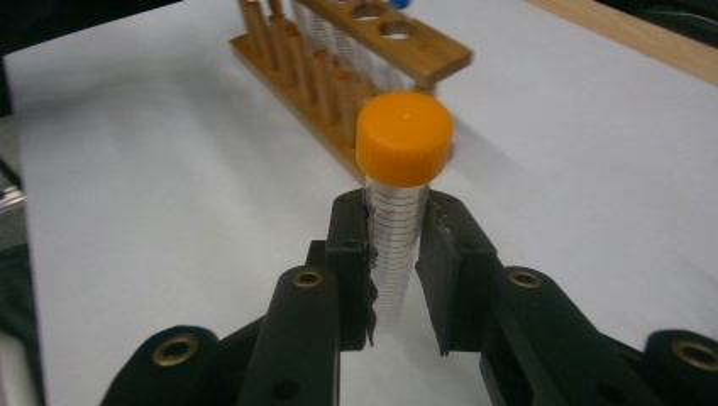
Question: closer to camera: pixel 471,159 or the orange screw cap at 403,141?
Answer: The orange screw cap at 403,141 is closest.

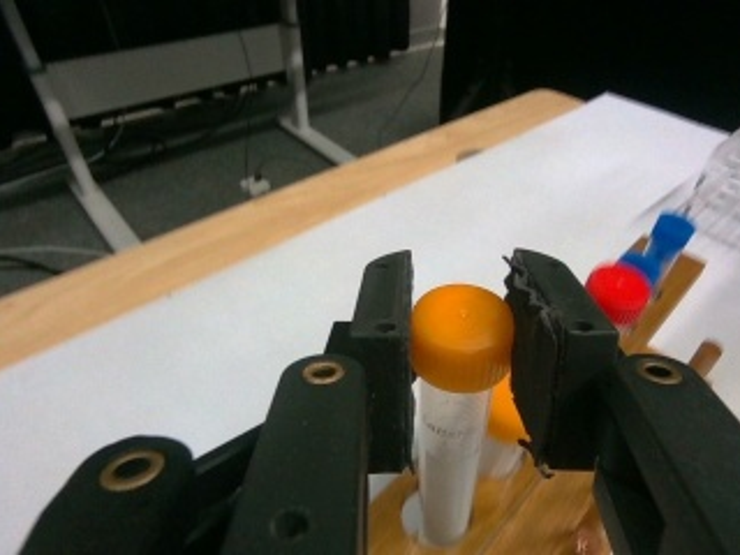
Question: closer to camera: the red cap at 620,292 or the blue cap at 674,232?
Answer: The red cap is closest.

